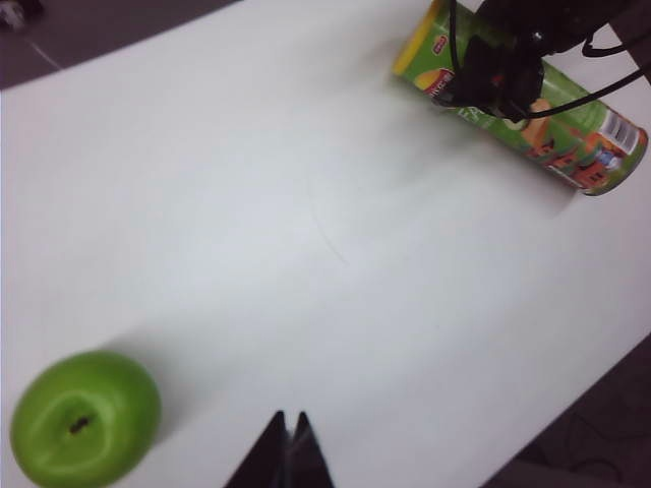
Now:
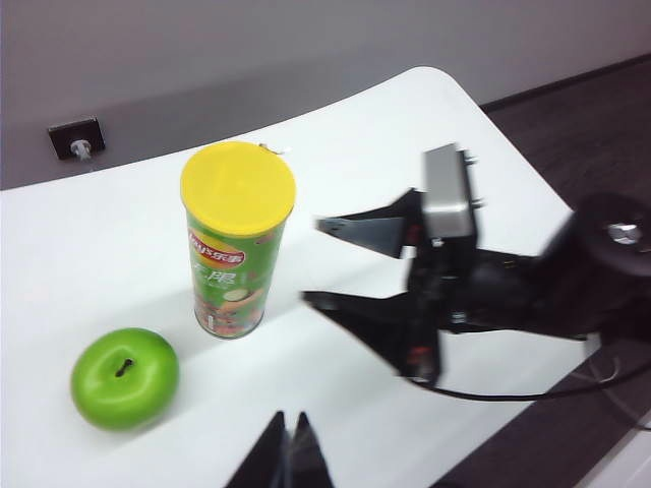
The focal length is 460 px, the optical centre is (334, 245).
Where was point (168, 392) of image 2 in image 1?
[145, 440]
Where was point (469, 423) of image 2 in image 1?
[521, 409]
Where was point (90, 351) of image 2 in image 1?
[28, 402]
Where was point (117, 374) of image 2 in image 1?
[73, 430]
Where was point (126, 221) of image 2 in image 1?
[59, 171]
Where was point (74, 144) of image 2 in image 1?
[0, 17]
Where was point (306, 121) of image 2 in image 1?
out of view
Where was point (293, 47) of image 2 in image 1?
out of view
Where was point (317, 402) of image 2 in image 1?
[339, 402]
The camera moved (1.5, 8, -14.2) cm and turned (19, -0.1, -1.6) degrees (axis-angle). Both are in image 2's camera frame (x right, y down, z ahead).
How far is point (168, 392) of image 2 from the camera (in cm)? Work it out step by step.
Same point in image 1: (145, 440)
Lens distortion: small
Corrected for the turn = (145, 440) rotated by (-19, 0.1, 1.6) degrees = (92, 651)
Shift in y = 651 - 392 = 259 px
Pixels from centre = 651 - 245 = 406 px
Depth = (focal length × move down - pixels from centre × move ahead) / shift = (460 × 8 - 406 × (-14.2)) / 259 = (3680 - (-5765.2)) / 259 = 9445.2 / 259 = 36.5 cm
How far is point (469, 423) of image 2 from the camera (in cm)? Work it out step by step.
Same point in image 1: (521, 409)
Lens distortion: small
Corrected for the turn = (521, 409) rotated by (-19, 0.1, 1.6) degrees = (553, 620)
Shift in y = 620 - 423 = 197 px
Pixels from centre = 620 - 245 = 375 px
Depth = (focal length × move down - pixels from centre × move ahead) / shift = (460 × 8 - 375 × (-14.2)) / 197 = (3680 - (-5325)) / 197 = 9005 / 197 = 45.7 cm
